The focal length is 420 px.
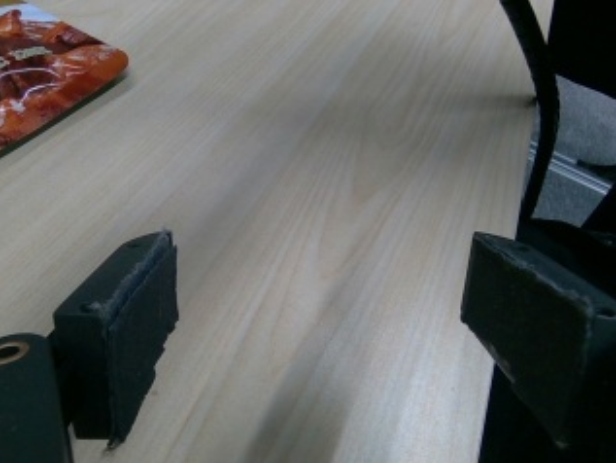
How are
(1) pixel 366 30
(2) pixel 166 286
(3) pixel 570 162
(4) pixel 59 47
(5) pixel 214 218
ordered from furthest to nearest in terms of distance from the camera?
(3) pixel 570 162, (1) pixel 366 30, (4) pixel 59 47, (5) pixel 214 218, (2) pixel 166 286

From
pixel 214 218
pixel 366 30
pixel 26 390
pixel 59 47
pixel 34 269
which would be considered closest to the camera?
pixel 26 390

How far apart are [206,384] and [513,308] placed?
0.297ft

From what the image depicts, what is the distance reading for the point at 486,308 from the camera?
9.0cm

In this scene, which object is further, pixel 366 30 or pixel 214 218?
pixel 366 30

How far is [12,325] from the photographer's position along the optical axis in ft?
0.409

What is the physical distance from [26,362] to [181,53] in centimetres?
19.2

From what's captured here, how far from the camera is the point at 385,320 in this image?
15.6 cm

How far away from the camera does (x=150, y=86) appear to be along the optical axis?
0.644ft

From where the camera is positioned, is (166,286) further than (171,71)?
No

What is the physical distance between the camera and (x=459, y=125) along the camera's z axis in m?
0.232

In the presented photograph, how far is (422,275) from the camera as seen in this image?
0.559 feet

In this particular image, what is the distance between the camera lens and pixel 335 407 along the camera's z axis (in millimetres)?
134

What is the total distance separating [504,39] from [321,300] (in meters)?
0.249

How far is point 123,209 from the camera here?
156 mm

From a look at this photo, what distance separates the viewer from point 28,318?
12.7 cm

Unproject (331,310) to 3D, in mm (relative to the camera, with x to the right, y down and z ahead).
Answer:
(8, 28, 153)

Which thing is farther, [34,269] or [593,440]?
[34,269]

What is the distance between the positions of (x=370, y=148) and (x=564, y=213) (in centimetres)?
116.0

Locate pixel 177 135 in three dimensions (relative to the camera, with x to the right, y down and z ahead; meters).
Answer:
(-0.058, -0.042, 0.183)

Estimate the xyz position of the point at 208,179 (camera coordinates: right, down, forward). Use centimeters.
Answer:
(-4.1, -2.1, 17.3)

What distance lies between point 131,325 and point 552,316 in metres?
0.072

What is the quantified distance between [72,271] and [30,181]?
0.044m
